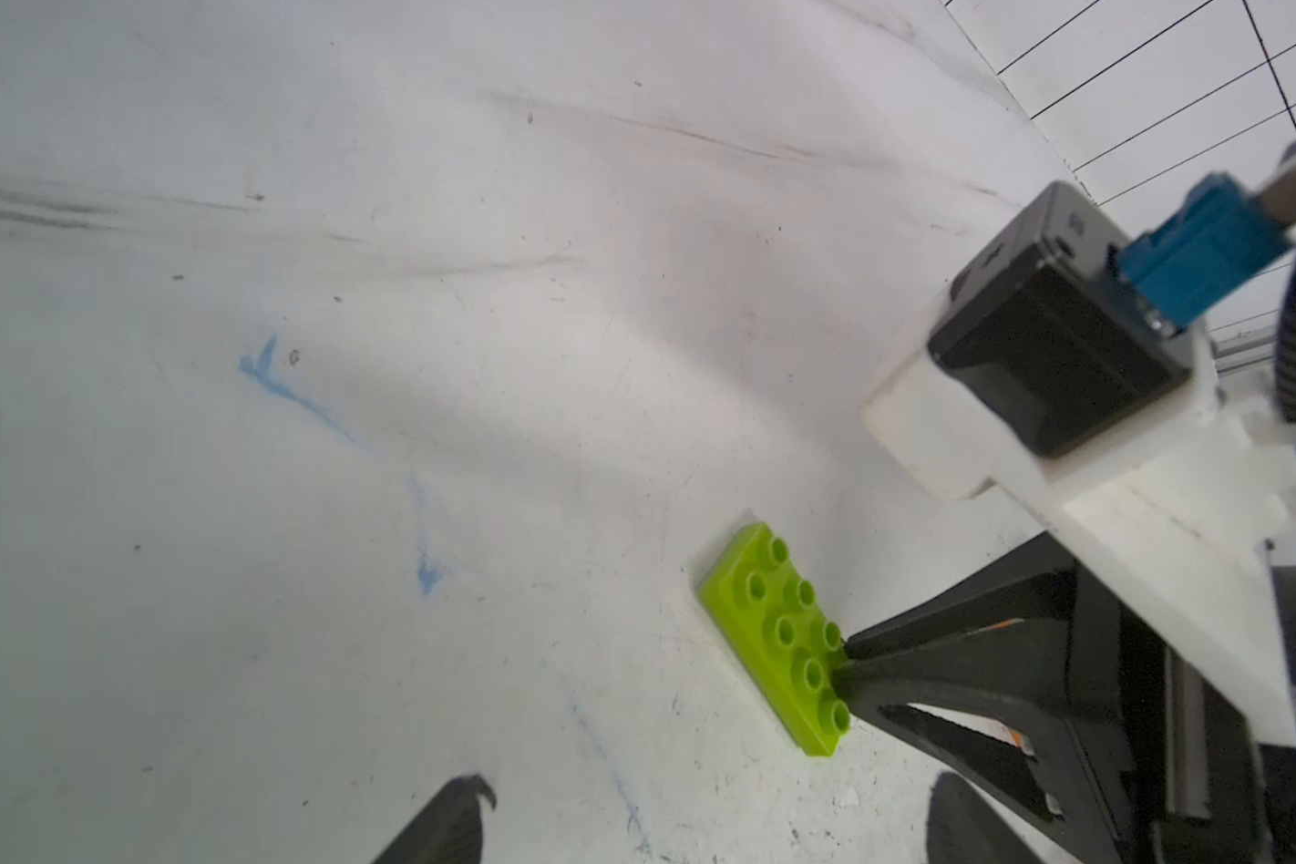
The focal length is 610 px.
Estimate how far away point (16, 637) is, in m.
0.10
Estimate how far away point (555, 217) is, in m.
0.18
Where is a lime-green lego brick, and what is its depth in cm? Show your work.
Location: (756, 595)
Edges: (727, 548), (848, 727)
Size in pixels = sqrt((848 - 727)^2 + (727 - 548)^2) = 216 px
Actual size: about 6.8 cm
Distance from the camera = focal length * actual size / size in pixels = 610 * 6.8 / 216 = 19.2 cm
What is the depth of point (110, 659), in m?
0.10
